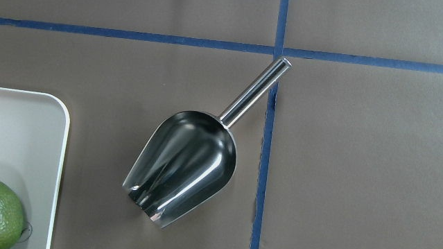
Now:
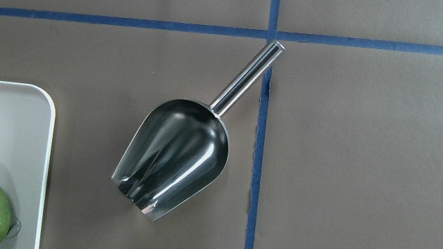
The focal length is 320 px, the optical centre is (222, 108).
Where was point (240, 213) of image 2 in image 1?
[246, 222]
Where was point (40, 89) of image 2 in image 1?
[56, 99]
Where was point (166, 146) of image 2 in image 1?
[175, 156]
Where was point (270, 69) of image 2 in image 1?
[276, 83]
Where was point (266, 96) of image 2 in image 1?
[272, 109]
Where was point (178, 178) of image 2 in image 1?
[186, 187]
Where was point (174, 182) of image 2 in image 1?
[182, 190]
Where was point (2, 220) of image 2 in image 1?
[15, 224]
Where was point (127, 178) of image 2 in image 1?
[137, 186]
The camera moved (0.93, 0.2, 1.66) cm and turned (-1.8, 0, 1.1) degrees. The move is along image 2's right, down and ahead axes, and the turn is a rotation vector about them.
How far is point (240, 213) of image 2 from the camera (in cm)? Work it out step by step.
Match in image 1: (246, 222)
Lens distortion: small
With the camera's turn undone = (246, 222) rotated by (1.8, 0, -1.1) degrees = (248, 210)
Shift in x = 248 − 240 = 8 px, too small to triangulate
Depth ≈ 37.0 cm
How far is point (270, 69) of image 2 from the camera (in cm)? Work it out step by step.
Match in image 1: (276, 83)
Lens distortion: small
With the camera's turn undone = (276, 83) rotated by (1.8, 0, -1.1) degrees = (276, 72)
Shift in x = 276 − 270 = 6 px, too small to triangulate
Depth ≈ 37.0 cm
